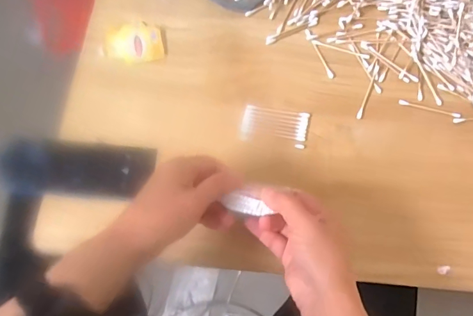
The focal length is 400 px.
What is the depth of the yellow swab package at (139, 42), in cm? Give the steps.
Edge pixels: (103, 44), (166, 41)
True size ≈ 7.5 cm
Size in pixels = √((166 - 103)² + (44 - 41)²) = 63 px
Depth = focal length · true size / size in pixels = 400 · 7.5 / 63 = 47.6 cm
